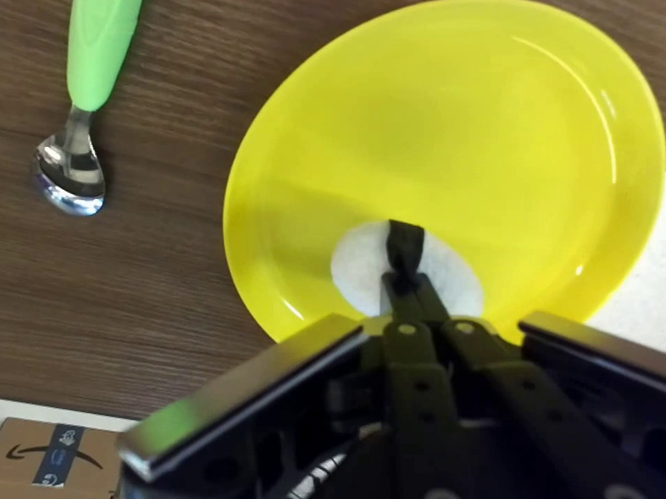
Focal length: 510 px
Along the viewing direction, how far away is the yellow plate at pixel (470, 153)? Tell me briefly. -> Roughly 21.8 cm.
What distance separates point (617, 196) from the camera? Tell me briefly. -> Maybe 22.5 cm.
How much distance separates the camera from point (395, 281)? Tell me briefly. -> 17.0 cm or so.
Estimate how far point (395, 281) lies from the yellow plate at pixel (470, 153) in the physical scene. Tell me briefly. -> Best guess: 8.0 cm.
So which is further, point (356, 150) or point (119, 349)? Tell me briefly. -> Point (119, 349) is further away.
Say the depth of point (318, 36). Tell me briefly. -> Roughly 19.2 cm from the viewpoint.
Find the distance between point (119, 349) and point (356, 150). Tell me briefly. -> ~16.1 cm
